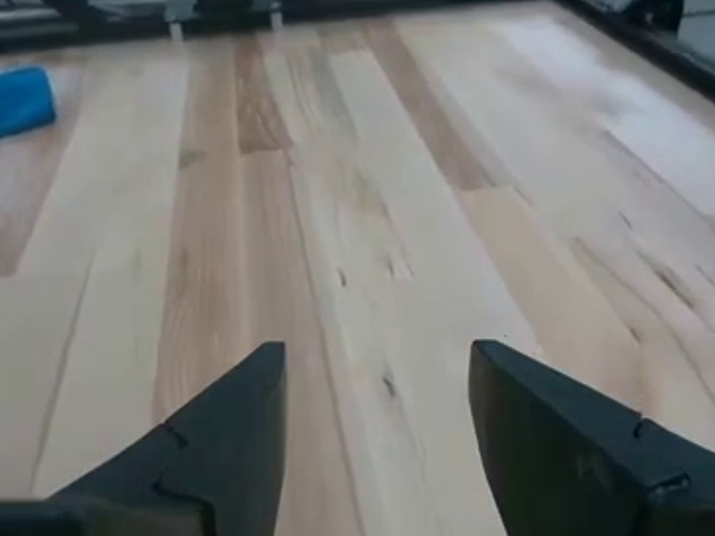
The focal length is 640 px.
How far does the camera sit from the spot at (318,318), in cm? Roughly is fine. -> About 32 centimetres.
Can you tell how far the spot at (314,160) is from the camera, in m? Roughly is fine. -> About 0.45 metres.
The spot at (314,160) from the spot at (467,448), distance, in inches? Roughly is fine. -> About 10 inches.
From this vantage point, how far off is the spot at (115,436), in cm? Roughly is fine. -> About 26 centimetres.
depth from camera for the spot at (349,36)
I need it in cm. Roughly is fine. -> About 65 centimetres.
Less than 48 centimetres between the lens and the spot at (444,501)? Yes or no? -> Yes.
